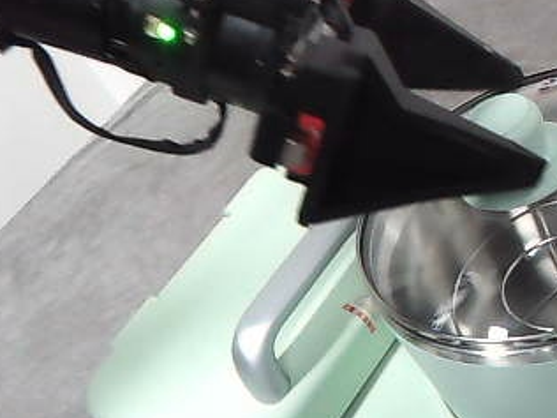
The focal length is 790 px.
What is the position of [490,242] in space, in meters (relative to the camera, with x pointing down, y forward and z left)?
(0.015, 0.364, -0.098)

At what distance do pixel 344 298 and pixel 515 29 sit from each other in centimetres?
38.4

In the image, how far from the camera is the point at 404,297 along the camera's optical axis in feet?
1.16

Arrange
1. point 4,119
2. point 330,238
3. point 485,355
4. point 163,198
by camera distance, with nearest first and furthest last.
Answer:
point 485,355
point 330,238
point 163,198
point 4,119

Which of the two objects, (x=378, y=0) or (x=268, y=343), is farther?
(x=268, y=343)

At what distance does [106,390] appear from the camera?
47.5 centimetres

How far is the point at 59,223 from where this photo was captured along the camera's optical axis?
2.877 ft

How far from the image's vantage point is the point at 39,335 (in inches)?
28.82

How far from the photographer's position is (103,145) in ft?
3.18

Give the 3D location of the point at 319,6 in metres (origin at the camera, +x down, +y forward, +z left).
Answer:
(-0.067, 0.270, -0.014)

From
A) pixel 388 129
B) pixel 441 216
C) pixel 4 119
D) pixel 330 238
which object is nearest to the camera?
pixel 388 129

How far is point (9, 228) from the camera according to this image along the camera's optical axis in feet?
3.05

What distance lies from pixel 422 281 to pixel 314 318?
0.07 m

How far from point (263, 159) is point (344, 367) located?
169 mm

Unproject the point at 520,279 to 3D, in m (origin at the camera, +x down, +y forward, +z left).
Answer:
(0.032, 0.356, -0.110)

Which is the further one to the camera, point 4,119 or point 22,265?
point 4,119

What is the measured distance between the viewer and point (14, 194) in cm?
162.7

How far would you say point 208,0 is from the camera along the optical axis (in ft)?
0.86

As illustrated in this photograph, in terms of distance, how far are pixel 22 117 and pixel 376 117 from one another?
1.47 metres

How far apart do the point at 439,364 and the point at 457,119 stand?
0.10 meters

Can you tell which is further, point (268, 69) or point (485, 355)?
point (485, 355)

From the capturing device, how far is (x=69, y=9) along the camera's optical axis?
0.27 m
